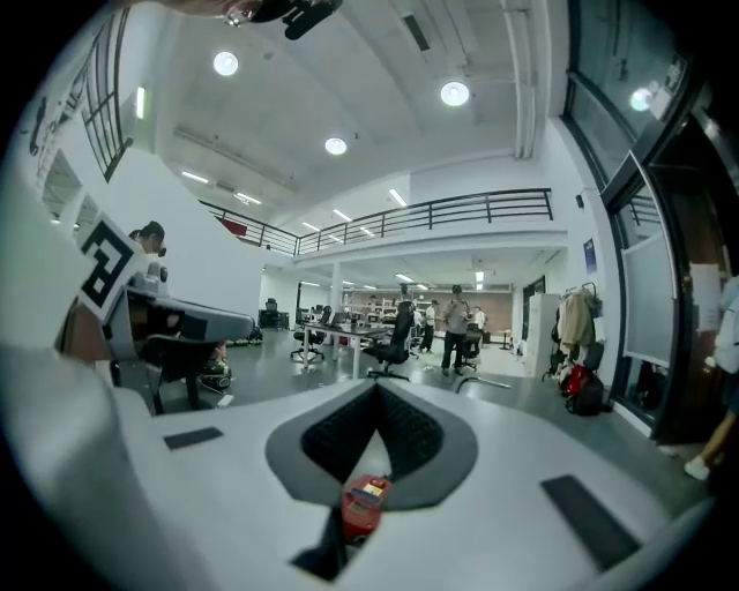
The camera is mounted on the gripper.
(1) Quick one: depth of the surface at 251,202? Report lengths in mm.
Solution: The depth is 7148 mm.
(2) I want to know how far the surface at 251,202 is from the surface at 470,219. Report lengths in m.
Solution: Best guess: 9.662 m.
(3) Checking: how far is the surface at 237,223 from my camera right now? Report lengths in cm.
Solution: Depth: 467.2 cm.
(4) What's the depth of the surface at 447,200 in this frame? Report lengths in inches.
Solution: Somewhere near 143.1 in.
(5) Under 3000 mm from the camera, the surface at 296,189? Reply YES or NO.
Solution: NO
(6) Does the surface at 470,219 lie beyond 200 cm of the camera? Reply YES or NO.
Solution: YES
